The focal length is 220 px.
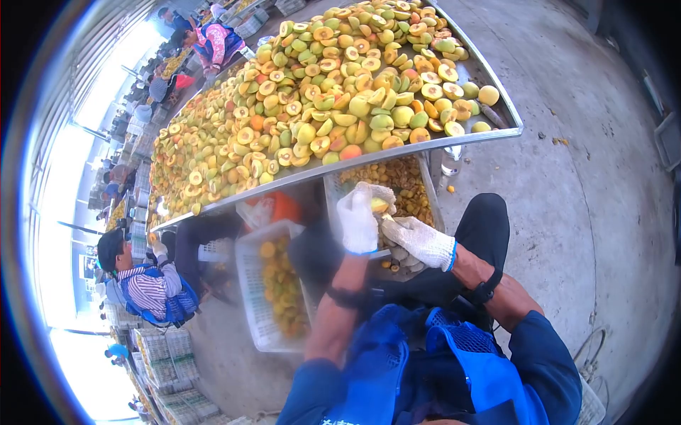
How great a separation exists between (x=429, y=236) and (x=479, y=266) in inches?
4.21

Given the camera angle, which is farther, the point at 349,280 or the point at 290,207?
the point at 290,207

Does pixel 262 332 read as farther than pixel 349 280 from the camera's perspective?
Yes

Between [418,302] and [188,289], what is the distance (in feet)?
3.756

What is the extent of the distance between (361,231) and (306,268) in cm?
26.1

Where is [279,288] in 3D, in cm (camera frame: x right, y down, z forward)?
(-36.1, 32.6, 91.3)

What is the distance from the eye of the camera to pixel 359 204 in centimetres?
34.0

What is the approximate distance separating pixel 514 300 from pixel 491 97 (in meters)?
0.509

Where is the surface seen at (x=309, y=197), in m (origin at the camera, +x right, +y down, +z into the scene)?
(-0.238, -0.094, 1.045)

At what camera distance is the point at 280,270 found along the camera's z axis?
3.004 feet

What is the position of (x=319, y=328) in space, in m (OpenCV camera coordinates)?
(-0.071, 0.203, 0.357)

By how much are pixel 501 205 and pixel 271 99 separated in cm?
78.6

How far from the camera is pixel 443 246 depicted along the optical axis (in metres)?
0.337

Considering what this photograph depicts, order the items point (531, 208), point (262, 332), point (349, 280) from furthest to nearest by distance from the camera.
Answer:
point (262, 332) > point (531, 208) > point (349, 280)

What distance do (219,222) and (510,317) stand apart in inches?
57.49

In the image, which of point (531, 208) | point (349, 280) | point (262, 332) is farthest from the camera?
point (262, 332)

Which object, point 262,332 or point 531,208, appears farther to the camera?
point 262,332

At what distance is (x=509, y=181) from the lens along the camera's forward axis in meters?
0.743

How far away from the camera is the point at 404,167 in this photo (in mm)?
806

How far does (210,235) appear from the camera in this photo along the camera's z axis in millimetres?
1093

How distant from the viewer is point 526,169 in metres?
0.711

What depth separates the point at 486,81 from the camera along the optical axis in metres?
0.491

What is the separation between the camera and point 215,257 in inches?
45.13
